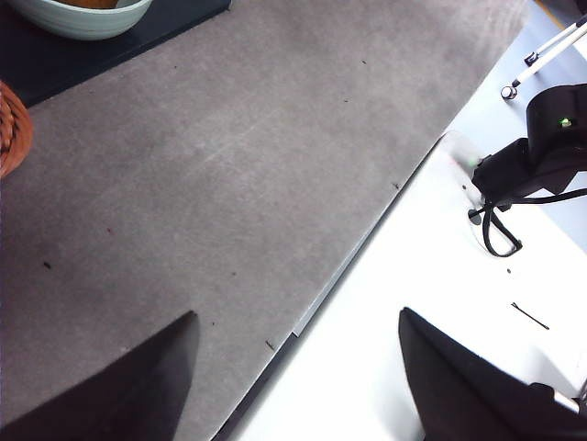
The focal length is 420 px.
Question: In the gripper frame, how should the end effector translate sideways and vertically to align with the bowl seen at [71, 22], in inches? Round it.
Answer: 6 in left, 4 in up

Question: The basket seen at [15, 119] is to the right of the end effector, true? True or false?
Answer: false

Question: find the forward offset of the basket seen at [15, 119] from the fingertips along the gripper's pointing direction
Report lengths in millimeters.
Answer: 128 mm

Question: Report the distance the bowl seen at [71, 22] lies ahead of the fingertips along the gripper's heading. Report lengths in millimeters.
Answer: 212 mm

